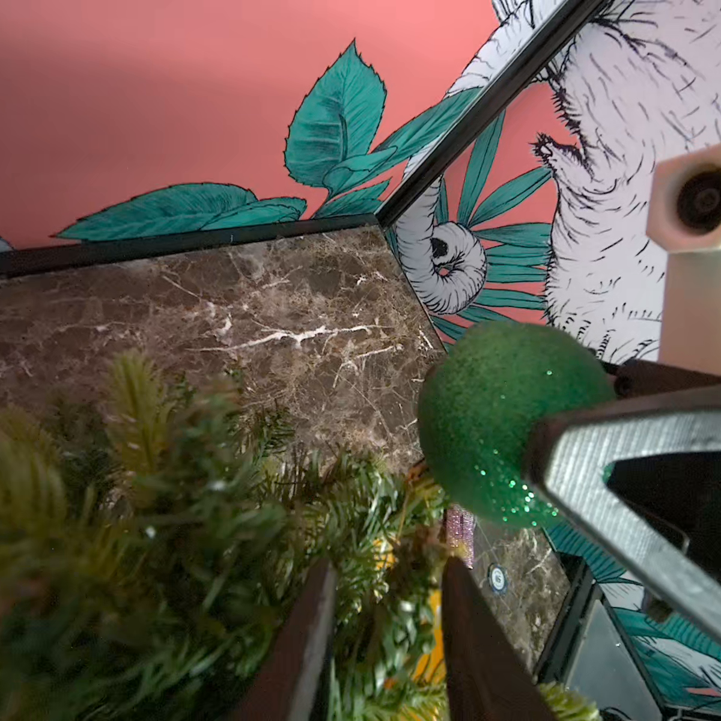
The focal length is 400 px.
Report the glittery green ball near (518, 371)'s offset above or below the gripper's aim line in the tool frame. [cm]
Up: 3.7cm.
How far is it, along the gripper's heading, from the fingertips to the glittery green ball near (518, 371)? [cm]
~2.7cm.
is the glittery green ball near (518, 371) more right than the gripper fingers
Yep.
